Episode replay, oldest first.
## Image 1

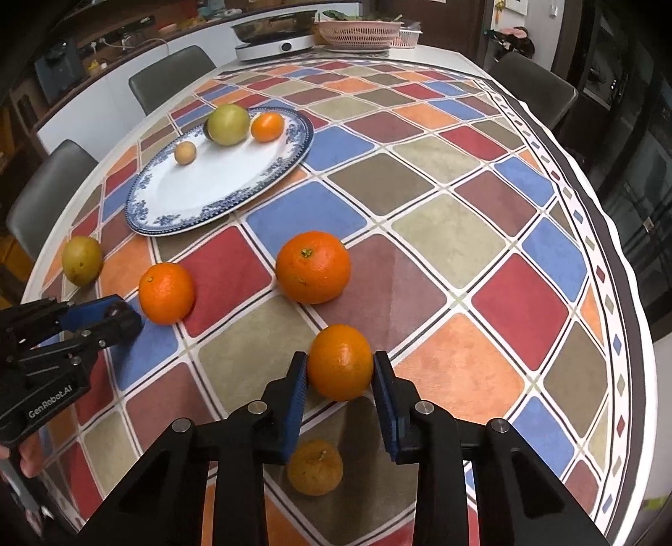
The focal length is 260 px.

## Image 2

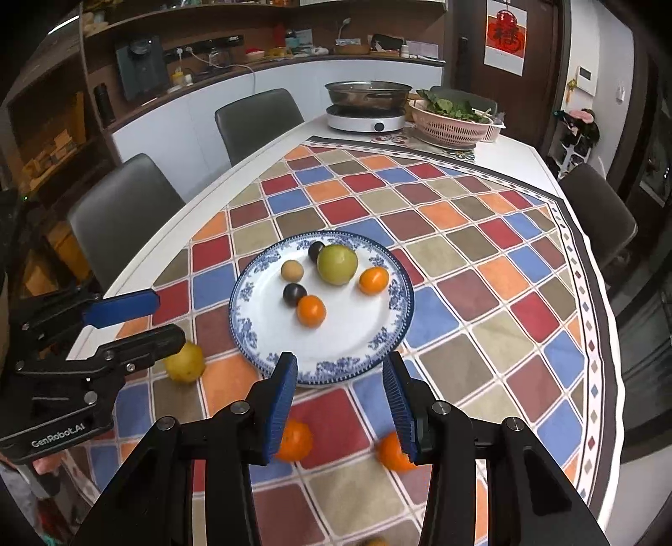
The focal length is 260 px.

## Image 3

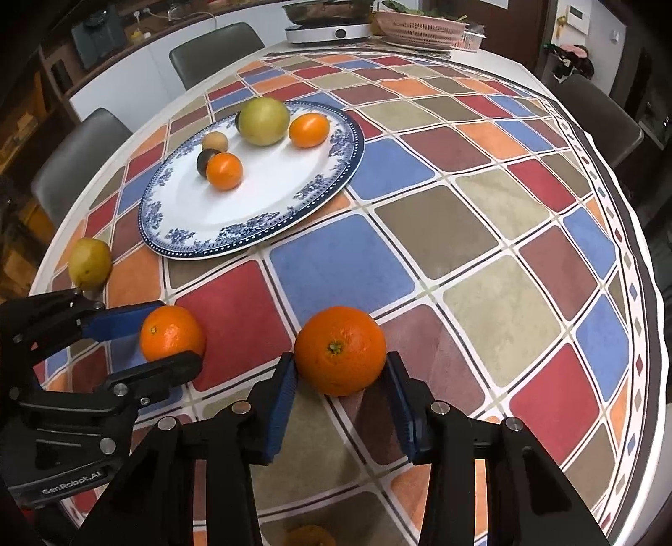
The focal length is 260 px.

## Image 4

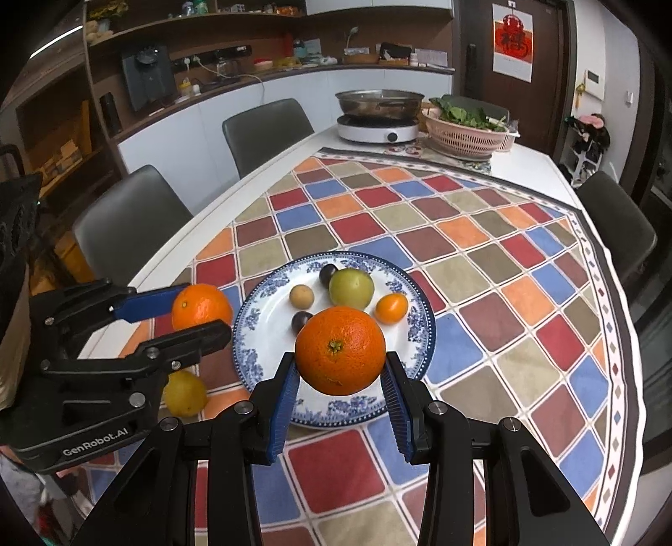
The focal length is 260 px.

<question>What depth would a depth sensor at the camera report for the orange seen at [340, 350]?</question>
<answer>The camera's distance to the orange seen at [340, 350] comes out to 10.2 cm.</answer>
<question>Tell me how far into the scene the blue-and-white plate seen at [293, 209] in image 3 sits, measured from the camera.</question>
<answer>Looking through the camera, the blue-and-white plate seen at [293, 209] in image 3 is about 15.8 cm away.</answer>
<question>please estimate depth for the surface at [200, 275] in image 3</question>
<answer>In camera coordinates, the surface at [200, 275] in image 3 has a depth of 15.9 cm.</answer>
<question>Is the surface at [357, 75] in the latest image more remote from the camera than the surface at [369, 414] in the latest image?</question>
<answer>yes</answer>
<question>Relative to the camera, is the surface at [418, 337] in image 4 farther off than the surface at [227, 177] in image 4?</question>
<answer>no</answer>
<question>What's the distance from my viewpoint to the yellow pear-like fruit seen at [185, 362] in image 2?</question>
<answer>From where the picture was taken, the yellow pear-like fruit seen at [185, 362] in image 2 is about 22.1 cm away.</answer>
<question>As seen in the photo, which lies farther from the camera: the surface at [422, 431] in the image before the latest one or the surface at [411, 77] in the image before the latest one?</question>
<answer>Given the surface at [422, 431] in the image before the latest one and the surface at [411, 77] in the image before the latest one, the farther one from the lens is the surface at [411, 77] in the image before the latest one.</answer>
